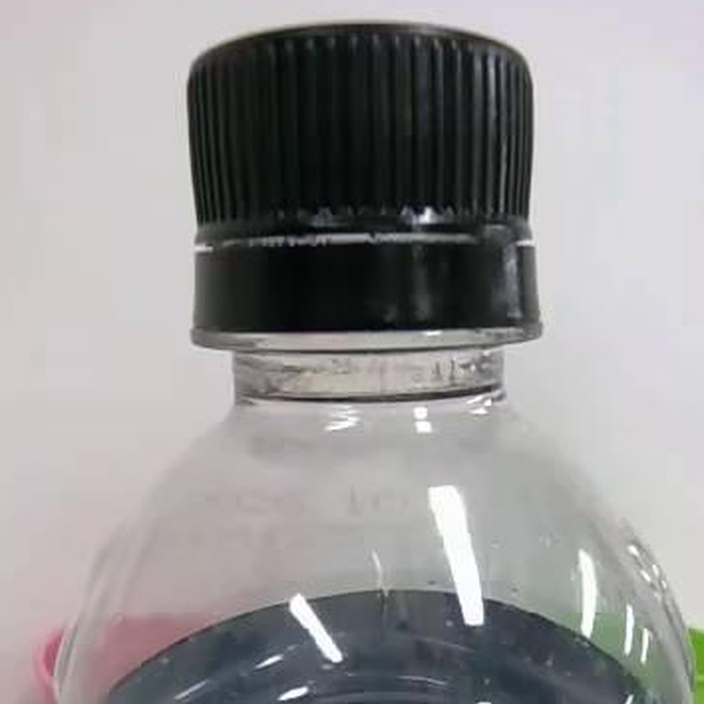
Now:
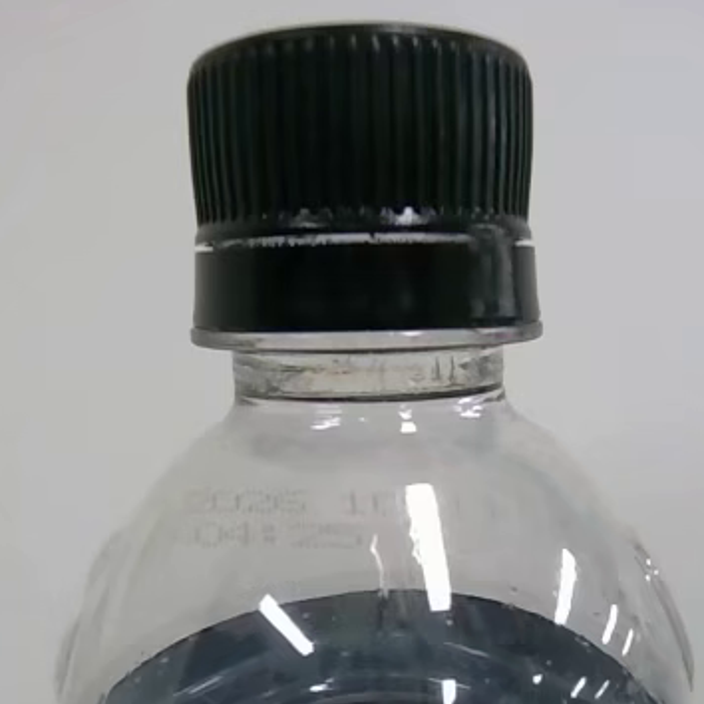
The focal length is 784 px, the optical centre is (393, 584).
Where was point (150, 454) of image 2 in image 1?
[120, 227]
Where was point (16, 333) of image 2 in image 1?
[27, 107]
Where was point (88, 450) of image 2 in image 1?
[73, 214]
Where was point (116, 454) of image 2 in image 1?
[95, 222]
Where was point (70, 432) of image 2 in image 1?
[61, 197]
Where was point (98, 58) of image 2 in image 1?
out of view
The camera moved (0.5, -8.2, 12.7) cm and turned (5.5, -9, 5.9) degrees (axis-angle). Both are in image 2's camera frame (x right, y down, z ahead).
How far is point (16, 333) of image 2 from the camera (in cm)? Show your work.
Match in image 1: (27, 107)
Lens distortion: small
Without the rotation = (27, 107) rotated by (-5.5, 9, -5.9) degrees = (143, 258)
Disparity in x = 143 − 16 = 127 px
Pixels from centre = 143 − 393 = -250 px
Depth = (focal length × move right − pixels from centre × move ahead) ÷ disparity = (784 × 0.5 − (-250) × 12.7) ÷ 127 = (392 − (-3175)) ÷ 127 = 3567 ÷ 127 = 28.1 cm
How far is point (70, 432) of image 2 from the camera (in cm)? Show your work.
Match in image 1: (61, 197)
Lens distortion: small
Without the rotation = (61, 197) rotated by (-5.5, 9, -5.9) degrees = (177, 330)
Disparity in x = 177 − 70 = 107 px
Pixels from centre = 177 − 393 = -216 px
Depth = (focal length × move right − pixels from centre × move ahead) ÷ disparity = (784 × 0.5 − (-216) × 12.7) ÷ 107 = (392 − (-2743.2)) ÷ 107 = 3135.2 ÷ 107 = 29.3 cm
